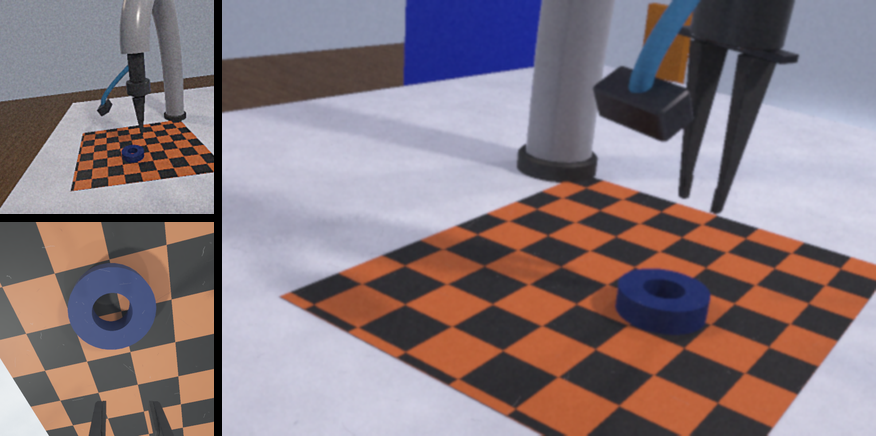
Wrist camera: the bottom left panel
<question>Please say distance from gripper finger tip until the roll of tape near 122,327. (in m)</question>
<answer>0.064</answer>
